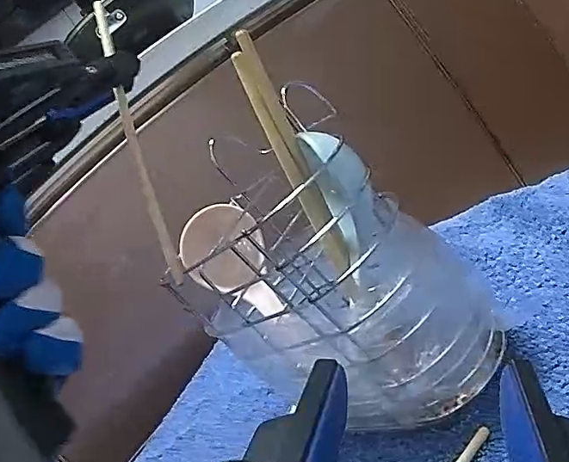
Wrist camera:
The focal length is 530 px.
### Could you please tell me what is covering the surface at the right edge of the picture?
It is a blue, fluffy-textured cloth that looks like a towel.

### Any idea how far the spot at pixel (405, 186) is from the light blue spoon @ (337, 176)? Give it in centimetres. Reply in plain English.
I'd say 63.8 cm.

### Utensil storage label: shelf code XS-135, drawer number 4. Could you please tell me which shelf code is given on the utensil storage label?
The shelf code on the label is XS-135.

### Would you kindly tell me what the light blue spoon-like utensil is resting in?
It is resting in a clear container with a wire frame.

### Camera-to-light blue spoon @ (337, 176) range? Give it in centimetres. Reply in plain English.
Around 21.1 cm.

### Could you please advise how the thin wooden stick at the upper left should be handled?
Grip it gently and avoid bending it, as a thin stick could snap.

### What's the camera depth reading for the spot at pixel (405, 186)? Give it in centimetres. Reply in plain English.
Its depth is about 82.4 cm.

